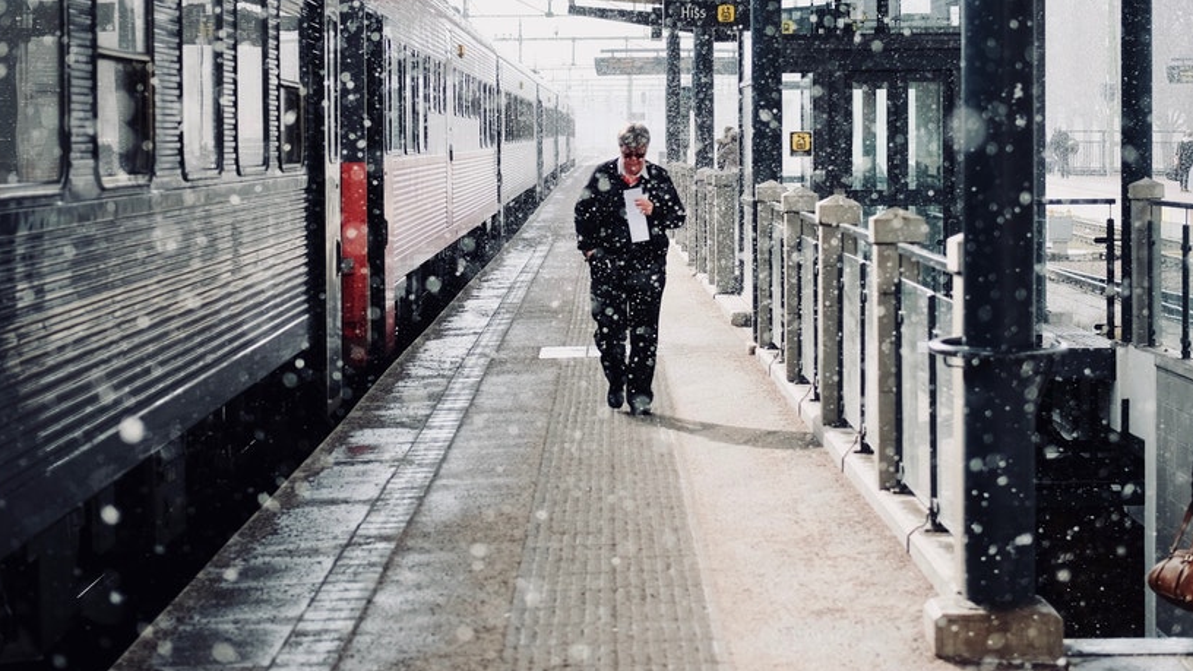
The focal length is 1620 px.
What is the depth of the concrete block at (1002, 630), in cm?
464.8
